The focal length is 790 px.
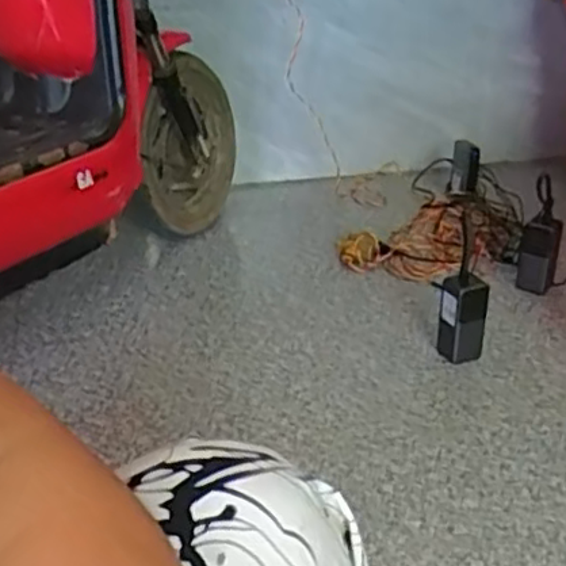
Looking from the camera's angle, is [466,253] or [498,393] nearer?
[498,393]

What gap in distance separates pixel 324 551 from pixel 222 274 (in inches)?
43.62

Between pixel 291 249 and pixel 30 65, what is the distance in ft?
1.929

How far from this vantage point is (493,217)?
1.556 meters

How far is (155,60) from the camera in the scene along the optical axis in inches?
51.51

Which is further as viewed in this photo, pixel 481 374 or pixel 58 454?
pixel 481 374

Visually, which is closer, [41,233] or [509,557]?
[509,557]

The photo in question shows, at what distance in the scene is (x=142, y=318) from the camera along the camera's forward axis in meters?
1.293

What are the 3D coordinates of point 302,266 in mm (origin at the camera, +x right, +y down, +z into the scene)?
(37, -32, 1485)

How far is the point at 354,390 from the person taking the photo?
113.4cm

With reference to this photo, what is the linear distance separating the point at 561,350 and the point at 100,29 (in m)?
0.846

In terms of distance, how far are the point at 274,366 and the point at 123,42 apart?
20.69 inches

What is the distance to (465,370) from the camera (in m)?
1.157

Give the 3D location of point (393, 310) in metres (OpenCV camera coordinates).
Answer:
(0.186, 0.047, 1.317)

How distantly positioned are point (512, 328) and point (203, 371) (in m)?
0.510

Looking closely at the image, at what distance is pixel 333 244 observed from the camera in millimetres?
1521

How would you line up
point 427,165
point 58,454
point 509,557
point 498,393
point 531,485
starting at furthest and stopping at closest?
1. point 427,165
2. point 498,393
3. point 531,485
4. point 509,557
5. point 58,454

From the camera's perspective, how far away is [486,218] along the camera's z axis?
1563mm

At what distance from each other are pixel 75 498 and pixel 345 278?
1.156 meters

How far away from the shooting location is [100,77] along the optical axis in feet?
3.821

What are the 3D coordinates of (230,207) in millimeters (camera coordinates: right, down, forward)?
(-109, -159, 1671)

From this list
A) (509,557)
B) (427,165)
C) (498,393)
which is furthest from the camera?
(427,165)

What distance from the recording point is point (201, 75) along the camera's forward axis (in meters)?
1.533
